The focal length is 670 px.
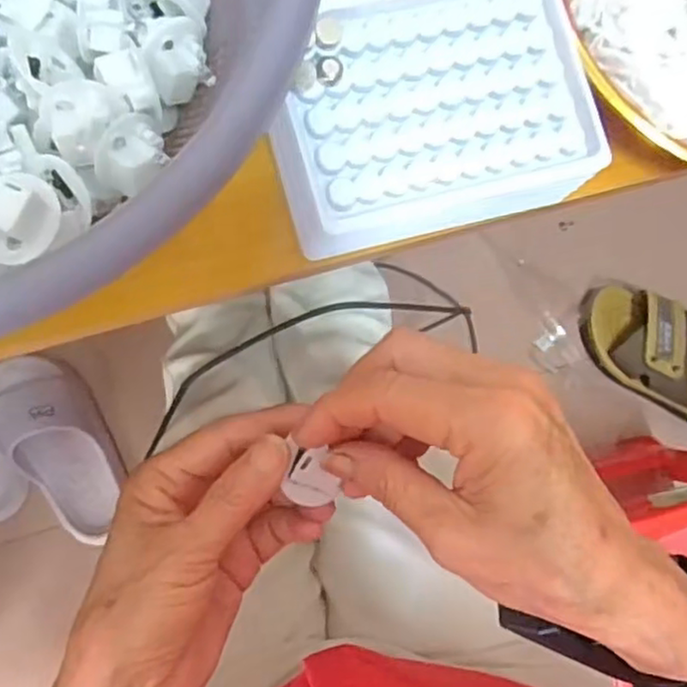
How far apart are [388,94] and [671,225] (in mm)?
837

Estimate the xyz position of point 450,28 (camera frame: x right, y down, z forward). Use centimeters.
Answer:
(4.6, -13.3, 29.8)

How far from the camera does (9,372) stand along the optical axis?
2.391 feet

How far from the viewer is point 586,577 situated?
0.21 metres

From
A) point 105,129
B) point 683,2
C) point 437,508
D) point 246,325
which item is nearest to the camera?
point 437,508

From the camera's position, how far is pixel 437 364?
22.9 centimetres

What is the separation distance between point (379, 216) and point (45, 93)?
0.13 m

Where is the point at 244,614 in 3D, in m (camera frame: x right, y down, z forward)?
(-0.058, 0.157, 0.379)

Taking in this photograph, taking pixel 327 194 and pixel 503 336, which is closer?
pixel 327 194

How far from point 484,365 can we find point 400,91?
132mm

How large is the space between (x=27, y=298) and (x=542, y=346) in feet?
2.48

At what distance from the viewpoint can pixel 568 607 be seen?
0.680 feet

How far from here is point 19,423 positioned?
71.2 centimetres

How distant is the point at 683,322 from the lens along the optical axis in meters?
0.82

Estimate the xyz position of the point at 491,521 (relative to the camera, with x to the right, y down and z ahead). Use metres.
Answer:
(0.046, 0.055, 0.206)

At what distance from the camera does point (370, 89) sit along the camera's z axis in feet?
0.95

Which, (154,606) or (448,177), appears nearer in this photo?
(154,606)

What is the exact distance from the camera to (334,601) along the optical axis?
0.44 m

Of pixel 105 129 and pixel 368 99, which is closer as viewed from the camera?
pixel 105 129

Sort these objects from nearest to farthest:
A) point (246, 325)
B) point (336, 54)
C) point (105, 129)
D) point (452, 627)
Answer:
point (105, 129) → point (336, 54) → point (452, 627) → point (246, 325)

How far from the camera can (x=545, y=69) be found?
1.008 ft
